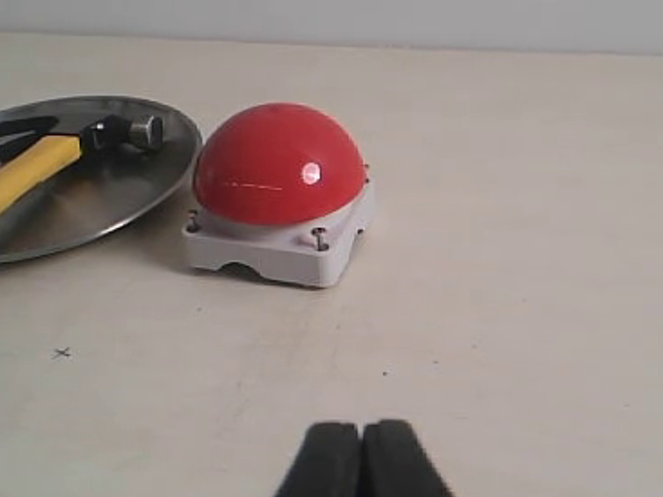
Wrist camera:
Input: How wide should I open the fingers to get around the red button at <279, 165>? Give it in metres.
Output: Approx. 0.08 m.
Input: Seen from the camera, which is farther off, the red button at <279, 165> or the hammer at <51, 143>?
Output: The hammer.
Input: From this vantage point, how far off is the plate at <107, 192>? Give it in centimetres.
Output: Approx. 55 cm.
